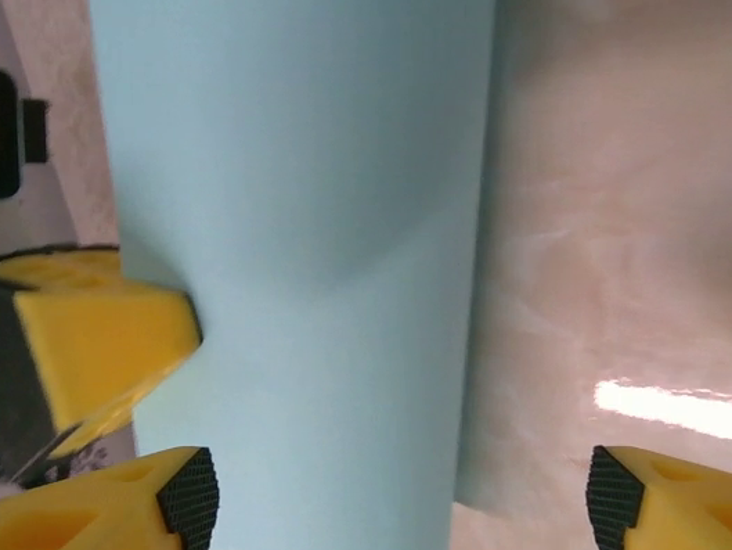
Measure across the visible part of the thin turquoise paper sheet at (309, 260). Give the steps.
Actual size ~ 9.3 cm
Edge pixels: (125, 260), (472, 260)
Apparent size = 472 - 125 = 347 px
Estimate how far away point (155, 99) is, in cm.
12.6
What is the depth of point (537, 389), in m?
0.160
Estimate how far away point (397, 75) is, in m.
0.116
